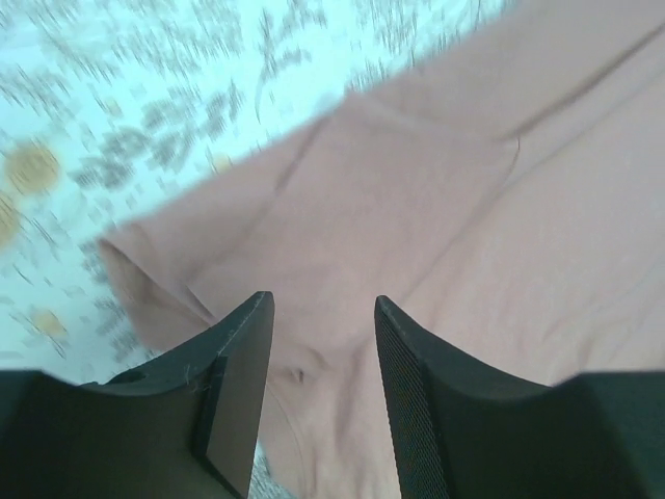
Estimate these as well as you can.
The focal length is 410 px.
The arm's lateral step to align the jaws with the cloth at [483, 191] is 0.108 m right.
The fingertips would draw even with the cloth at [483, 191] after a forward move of 0.127 m.
